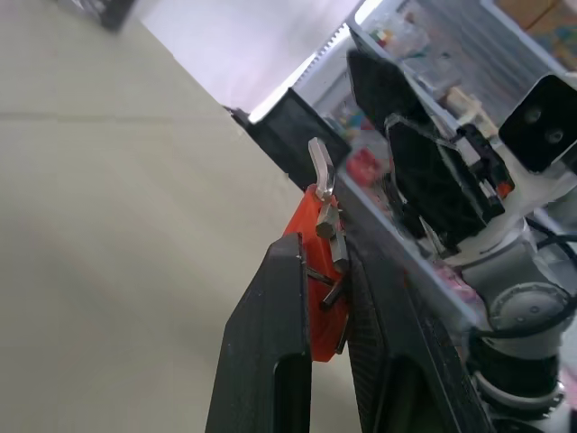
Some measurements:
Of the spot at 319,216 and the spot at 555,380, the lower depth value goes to the spot at 319,216.
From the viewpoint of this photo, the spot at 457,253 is 21.9 cm away.
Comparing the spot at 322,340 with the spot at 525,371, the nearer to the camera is the spot at 322,340.
